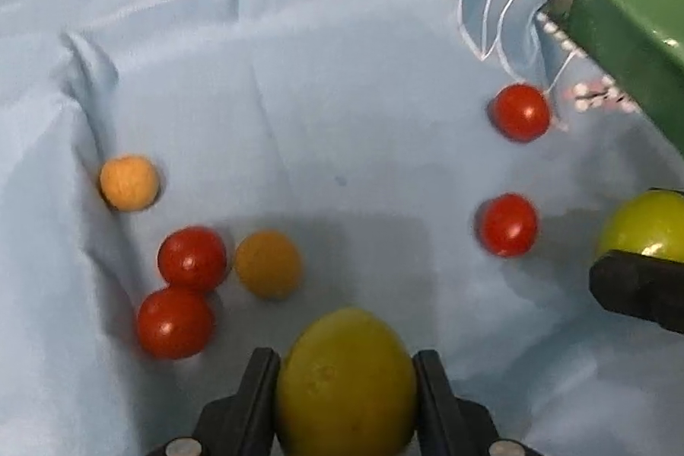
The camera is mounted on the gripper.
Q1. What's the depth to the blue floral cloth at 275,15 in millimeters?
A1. 265 mm.

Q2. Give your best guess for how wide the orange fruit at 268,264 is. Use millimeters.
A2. 28 mm.

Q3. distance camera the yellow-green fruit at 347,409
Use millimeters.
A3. 93 mm.

